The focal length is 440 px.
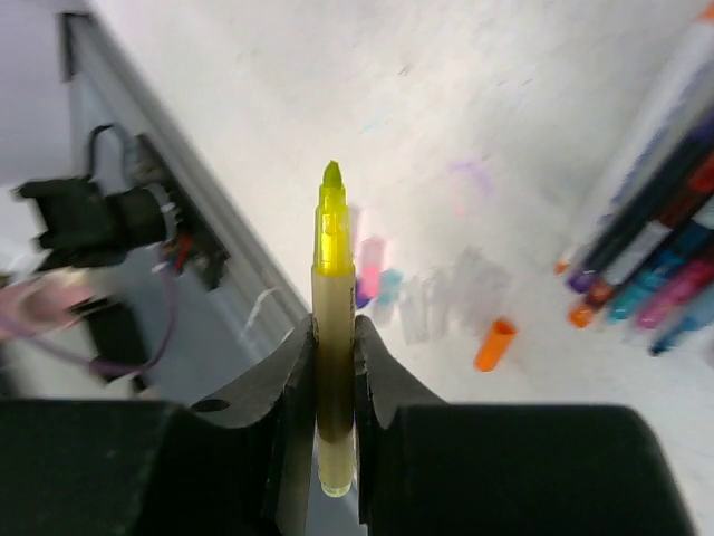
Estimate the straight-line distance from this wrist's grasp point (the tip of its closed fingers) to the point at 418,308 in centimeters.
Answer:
14.0

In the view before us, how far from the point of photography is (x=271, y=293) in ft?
1.362

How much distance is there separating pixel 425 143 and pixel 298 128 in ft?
0.366

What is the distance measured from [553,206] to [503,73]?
66 mm

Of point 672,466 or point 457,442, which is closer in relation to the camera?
point 457,442

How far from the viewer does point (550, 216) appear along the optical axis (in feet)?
0.677

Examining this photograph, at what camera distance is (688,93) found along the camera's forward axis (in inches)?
5.96

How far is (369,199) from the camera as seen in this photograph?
0.285 metres

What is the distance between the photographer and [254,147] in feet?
1.172

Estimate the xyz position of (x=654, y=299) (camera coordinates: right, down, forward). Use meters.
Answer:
(0.123, 0.010, 0.180)

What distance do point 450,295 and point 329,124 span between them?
0.451 ft

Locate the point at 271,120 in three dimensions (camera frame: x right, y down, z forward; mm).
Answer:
(-65, -117, 331)

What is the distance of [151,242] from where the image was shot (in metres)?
0.471

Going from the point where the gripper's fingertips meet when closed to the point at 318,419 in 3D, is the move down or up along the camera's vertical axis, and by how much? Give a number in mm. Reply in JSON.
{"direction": "down", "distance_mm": 26}

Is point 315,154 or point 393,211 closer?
point 393,211

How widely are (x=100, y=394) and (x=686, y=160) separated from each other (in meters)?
0.868

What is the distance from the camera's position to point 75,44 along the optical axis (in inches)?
22.84

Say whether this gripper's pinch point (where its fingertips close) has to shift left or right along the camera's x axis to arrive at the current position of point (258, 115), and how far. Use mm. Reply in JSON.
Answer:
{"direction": "left", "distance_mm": 71}

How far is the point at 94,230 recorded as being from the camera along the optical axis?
40.7cm

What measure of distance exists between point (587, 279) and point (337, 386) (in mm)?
135

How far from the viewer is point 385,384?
0.088 meters

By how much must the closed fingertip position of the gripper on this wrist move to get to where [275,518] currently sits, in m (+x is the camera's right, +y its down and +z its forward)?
(-0.007, 0.024, -0.077)

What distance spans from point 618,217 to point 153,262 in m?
0.576

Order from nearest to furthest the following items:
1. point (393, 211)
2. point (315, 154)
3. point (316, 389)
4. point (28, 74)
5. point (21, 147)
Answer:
point (316, 389), point (393, 211), point (315, 154), point (28, 74), point (21, 147)

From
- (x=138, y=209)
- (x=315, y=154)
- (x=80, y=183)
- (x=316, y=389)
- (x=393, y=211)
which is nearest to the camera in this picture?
(x=316, y=389)

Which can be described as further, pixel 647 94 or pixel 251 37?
pixel 251 37

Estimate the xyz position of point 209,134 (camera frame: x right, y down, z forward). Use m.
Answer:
(-0.137, -0.129, 0.402)
